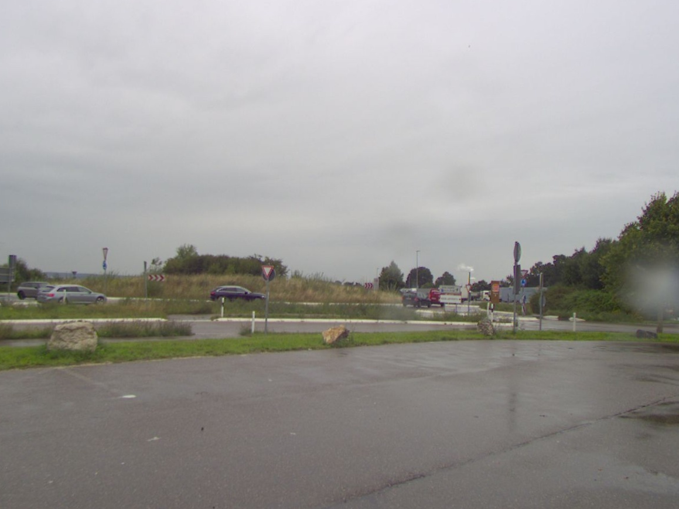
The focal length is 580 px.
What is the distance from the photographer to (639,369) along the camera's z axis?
11286mm

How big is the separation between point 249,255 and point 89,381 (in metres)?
64.8

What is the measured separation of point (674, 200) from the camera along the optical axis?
80.4 ft

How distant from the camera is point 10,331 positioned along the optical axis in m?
20.7

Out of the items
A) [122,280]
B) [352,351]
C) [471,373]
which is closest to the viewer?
[471,373]

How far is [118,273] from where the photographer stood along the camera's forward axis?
5949 cm

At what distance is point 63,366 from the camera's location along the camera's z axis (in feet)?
28.6

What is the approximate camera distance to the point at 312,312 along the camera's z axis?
3563 cm

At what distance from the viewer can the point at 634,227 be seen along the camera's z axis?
83.4 ft

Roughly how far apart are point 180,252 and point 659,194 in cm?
5993

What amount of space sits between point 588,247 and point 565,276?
360 cm

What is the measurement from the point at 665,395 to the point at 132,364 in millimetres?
8101

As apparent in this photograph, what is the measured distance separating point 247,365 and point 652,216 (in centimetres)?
2128

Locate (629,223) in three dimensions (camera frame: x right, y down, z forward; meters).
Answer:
(11.92, -1.20, 25.50)

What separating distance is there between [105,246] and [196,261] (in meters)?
29.6

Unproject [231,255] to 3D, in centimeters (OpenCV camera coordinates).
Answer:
(-1321, 5, 6989)

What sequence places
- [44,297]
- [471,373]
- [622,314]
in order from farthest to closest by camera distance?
[622,314] > [44,297] > [471,373]

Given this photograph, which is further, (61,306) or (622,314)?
(622,314)

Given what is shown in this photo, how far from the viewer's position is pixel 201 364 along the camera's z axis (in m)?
9.71

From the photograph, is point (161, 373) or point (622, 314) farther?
point (622, 314)

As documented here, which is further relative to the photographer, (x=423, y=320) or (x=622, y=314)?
(x=622, y=314)

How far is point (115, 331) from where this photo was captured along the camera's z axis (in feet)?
74.7

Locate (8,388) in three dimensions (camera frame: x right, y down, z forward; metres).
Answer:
(-4.24, 1.65, 7.02)
